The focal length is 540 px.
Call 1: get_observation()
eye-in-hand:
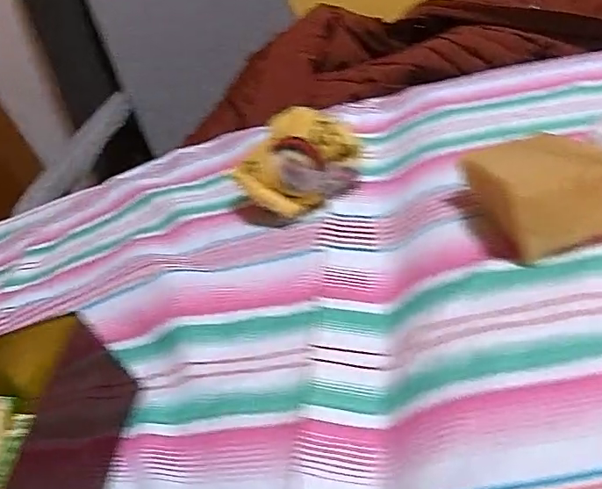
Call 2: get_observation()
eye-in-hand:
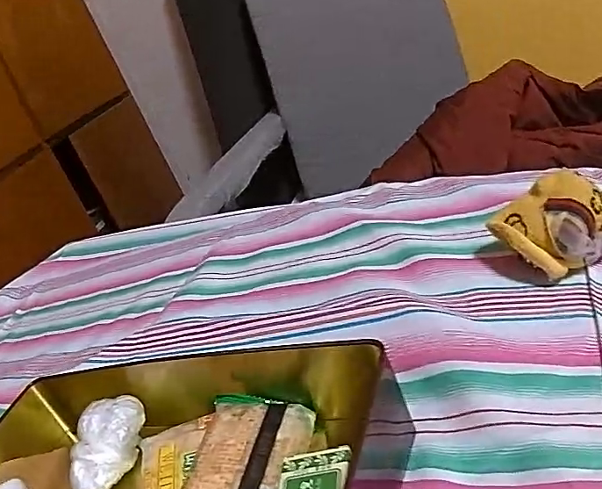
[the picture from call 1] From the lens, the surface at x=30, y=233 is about 55 cm away.
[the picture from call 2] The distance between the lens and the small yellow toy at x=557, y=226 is 28 cm.
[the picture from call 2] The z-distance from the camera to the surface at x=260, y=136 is 101 cm.
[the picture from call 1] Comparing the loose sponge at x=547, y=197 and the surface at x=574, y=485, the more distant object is the loose sponge at x=547, y=197.
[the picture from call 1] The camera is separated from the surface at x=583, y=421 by 15 cm.
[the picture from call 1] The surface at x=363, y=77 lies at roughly 53 cm from the camera.
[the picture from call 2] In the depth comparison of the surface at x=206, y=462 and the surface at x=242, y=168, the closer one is the surface at x=206, y=462.
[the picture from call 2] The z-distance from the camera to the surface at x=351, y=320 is 33 cm.
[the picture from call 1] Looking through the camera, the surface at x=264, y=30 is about 92 cm away.
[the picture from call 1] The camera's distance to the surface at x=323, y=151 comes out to 30 cm.
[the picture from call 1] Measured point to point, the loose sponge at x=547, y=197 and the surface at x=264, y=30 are 82 cm apart.
